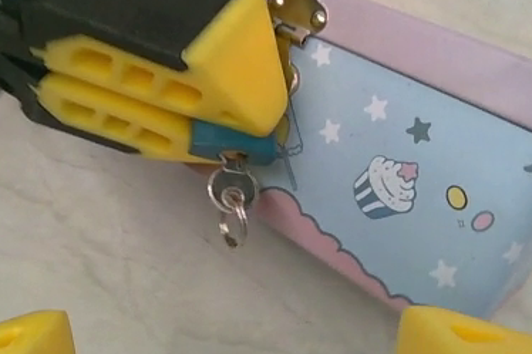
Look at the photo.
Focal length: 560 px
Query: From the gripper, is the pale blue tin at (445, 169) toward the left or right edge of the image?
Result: Right
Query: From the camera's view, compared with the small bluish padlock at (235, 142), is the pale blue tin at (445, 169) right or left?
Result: Right
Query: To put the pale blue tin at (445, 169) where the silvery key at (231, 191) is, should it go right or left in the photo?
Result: Left
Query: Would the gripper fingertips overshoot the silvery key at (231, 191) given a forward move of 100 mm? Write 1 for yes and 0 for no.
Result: 1
